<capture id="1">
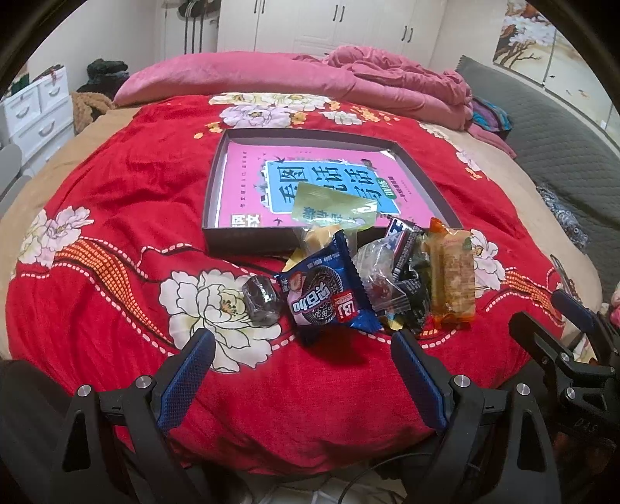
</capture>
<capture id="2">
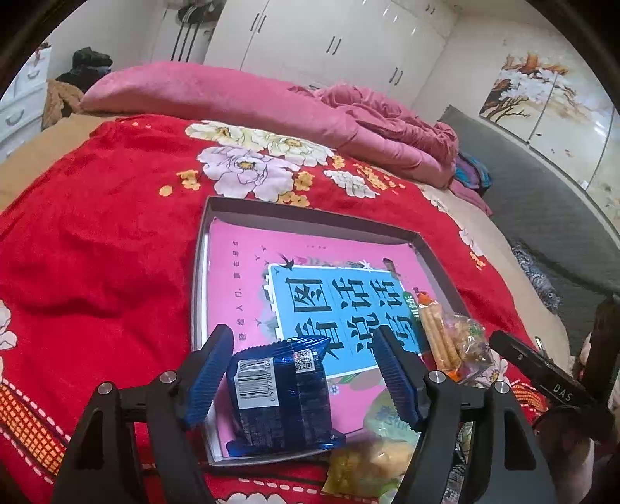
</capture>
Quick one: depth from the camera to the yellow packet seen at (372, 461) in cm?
10
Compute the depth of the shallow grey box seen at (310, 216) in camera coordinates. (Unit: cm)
27
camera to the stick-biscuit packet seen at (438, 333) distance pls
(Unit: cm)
21
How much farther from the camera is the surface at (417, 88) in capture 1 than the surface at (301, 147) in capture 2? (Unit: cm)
23
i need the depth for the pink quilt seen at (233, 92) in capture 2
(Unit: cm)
44
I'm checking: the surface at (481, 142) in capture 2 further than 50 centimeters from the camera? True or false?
True.
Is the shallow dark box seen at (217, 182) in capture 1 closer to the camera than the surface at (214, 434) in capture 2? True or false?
False.
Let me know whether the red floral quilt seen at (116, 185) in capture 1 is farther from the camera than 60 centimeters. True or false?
False.
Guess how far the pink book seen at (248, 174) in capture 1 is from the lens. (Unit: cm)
29
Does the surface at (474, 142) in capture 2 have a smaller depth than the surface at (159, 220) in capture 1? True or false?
False.
